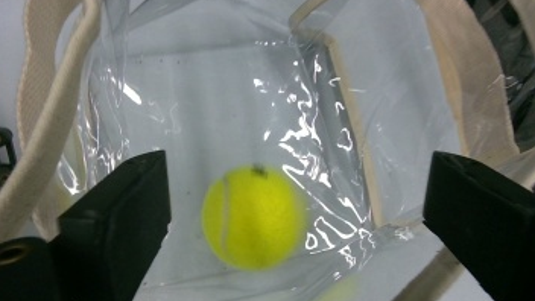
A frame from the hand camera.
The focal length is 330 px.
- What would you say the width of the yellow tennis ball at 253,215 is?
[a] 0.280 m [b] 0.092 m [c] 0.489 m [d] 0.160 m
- b
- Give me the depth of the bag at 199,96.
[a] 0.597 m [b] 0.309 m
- b
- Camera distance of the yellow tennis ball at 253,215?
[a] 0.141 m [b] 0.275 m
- b
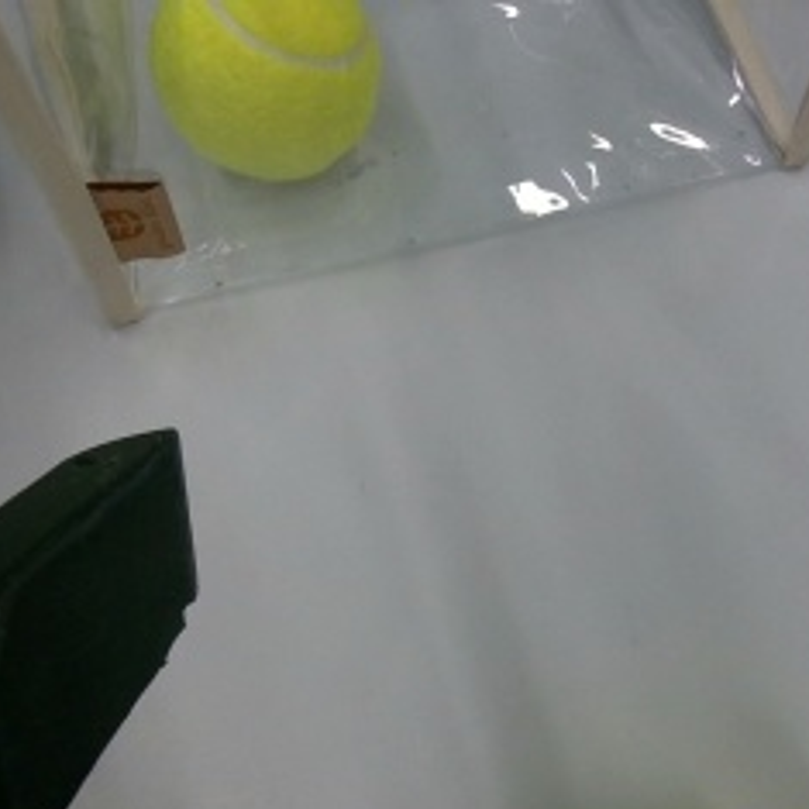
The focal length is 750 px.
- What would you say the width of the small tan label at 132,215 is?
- 0.018 m.
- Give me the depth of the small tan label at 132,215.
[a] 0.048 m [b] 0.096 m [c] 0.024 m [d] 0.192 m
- d
